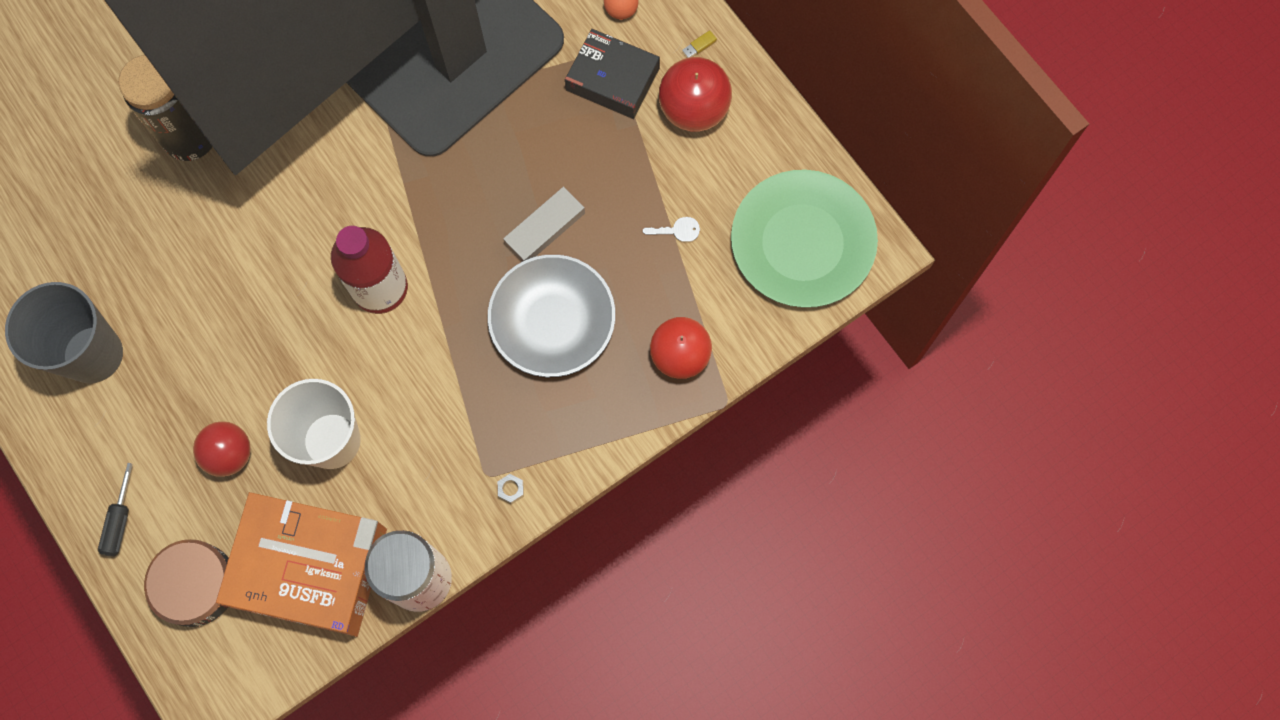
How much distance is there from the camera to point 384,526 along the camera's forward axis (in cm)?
141.1

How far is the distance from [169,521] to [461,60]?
584mm

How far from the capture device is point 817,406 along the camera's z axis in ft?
6.979

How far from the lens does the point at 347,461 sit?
55.81 inches

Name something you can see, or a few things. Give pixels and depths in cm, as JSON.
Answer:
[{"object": "nut", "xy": [506, 481], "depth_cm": 141.1}, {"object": "plate", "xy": [804, 238], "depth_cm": 148.7}]

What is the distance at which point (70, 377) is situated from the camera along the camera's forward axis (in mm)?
1407

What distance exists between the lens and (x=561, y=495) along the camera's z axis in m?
1.419

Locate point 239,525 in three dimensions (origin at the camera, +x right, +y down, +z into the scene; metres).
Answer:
(-0.397, 0.164, 1.356)

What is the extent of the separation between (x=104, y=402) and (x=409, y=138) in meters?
0.431

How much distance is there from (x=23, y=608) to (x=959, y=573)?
1.407m

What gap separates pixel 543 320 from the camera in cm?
146.3

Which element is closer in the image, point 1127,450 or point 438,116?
point 438,116

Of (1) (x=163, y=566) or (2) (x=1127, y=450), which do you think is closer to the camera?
(1) (x=163, y=566)

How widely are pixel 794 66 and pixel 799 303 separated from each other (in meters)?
0.489

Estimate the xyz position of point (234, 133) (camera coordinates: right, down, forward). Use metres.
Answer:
(-0.395, -0.220, 1.332)

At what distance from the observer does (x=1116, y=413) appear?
2.121 m

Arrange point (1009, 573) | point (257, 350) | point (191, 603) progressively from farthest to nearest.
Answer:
point (1009, 573) > point (257, 350) > point (191, 603)

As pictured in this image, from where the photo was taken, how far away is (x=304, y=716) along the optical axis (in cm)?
200.9
